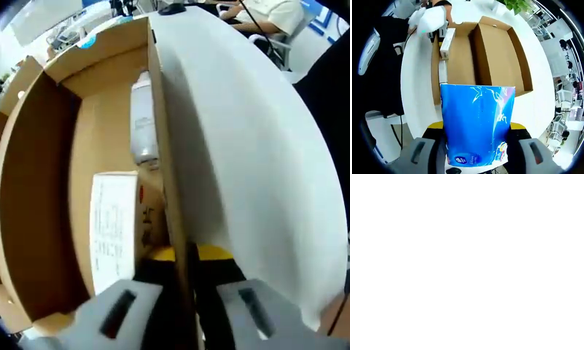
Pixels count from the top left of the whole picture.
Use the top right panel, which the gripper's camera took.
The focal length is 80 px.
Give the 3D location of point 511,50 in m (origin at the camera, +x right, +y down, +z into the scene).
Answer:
(0.148, -0.149, 0.247)

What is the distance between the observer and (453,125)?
0.073 metres

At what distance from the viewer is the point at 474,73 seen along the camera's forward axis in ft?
0.955

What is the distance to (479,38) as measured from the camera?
0.233m

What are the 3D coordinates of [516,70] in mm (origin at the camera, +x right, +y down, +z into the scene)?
(157, -64, 241)

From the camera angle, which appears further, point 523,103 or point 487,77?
point 523,103

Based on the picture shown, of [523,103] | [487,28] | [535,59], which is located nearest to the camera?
[487,28]

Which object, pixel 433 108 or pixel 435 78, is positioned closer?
pixel 435 78

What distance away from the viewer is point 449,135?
73 millimetres

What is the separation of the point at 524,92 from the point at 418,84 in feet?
1.279

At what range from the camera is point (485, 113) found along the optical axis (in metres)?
0.073

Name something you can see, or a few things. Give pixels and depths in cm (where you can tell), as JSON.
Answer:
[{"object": "blue plastic-wrapped soft tissue pack", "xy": [477, 126], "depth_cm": 7.2}, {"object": "brown cardboard shoe box", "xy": [499, 54], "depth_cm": 22.4}, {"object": "green plant", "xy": [517, 4]}, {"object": "white table", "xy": [419, 94], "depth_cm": 23.8}]

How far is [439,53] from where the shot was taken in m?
0.261

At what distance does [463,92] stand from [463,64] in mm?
233

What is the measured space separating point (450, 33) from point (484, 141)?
31.6cm

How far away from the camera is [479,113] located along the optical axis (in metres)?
0.073

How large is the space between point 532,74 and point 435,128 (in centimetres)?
52.9

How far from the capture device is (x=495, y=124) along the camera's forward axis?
0.243 ft
